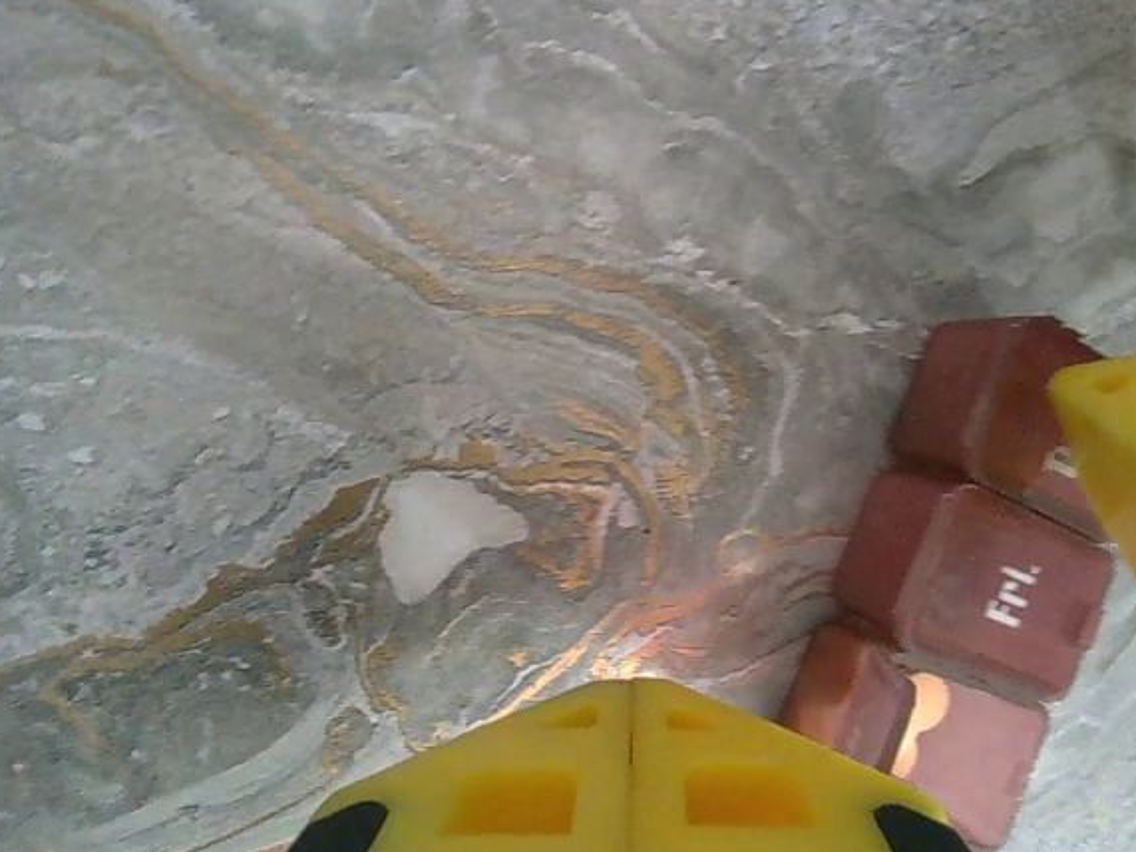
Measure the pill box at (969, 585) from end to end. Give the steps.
Actual span ≈ 4.3 cm
Edge pixels: (854, 529), (1088, 643)
Span in the image = √((1088 - 854)² + (643 - 529)²) = 260 px
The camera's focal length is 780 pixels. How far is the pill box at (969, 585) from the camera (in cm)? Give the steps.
Distance from the camera = focal length × actual span / span in the image = 780 × 4.3 / 260 = 12.9 cm
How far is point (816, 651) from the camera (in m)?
0.134
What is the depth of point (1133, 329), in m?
0.159
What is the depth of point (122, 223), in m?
0.100
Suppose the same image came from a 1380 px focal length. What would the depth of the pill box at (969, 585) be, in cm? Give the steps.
Distance from the camera = focal length × actual span / span in the image = 1380 × 4.3 / 260 = 22.8 cm
